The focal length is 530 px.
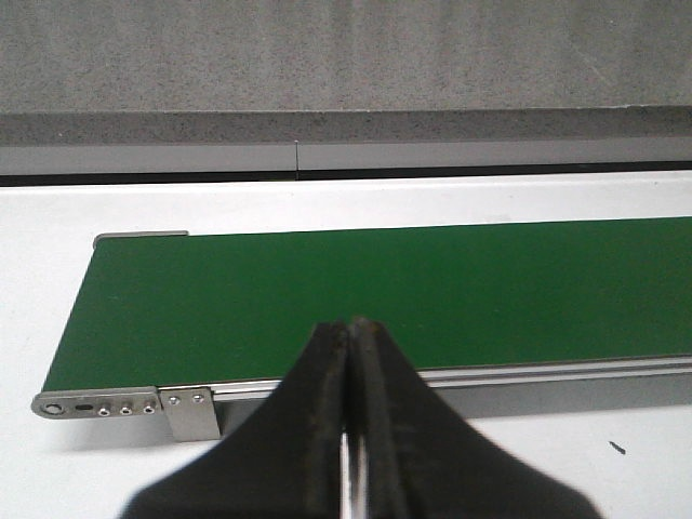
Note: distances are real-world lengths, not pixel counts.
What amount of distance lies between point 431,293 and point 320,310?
0.296 ft

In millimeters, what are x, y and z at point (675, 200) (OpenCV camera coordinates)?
(387, -41, 631)

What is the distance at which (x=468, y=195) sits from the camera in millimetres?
627

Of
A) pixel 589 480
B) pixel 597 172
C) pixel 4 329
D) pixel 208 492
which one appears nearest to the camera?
pixel 208 492

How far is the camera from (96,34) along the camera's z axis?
68.8 centimetres

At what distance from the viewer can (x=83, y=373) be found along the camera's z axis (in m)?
0.359

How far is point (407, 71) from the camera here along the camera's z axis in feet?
2.120

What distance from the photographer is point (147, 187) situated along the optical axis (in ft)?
2.033

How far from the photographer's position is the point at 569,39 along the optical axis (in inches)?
28.87

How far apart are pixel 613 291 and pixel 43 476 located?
0.448 metres

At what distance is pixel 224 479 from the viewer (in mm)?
62

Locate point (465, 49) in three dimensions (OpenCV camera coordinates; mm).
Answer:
(156, -245, 700)

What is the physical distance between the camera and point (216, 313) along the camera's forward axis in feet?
1.319

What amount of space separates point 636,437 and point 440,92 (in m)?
0.393

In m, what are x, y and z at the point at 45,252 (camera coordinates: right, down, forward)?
(-0.302, 0.017, 0.536)

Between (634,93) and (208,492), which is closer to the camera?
(208,492)

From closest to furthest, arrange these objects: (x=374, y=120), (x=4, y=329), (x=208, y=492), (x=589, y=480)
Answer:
(x=208, y=492)
(x=589, y=480)
(x=4, y=329)
(x=374, y=120)

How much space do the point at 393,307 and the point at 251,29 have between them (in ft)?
1.589

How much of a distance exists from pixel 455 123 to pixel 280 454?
565mm

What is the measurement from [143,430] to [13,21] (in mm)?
603

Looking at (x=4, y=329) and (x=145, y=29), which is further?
(x=145, y=29)

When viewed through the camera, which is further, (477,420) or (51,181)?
(51,181)

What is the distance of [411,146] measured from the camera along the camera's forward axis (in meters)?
0.624
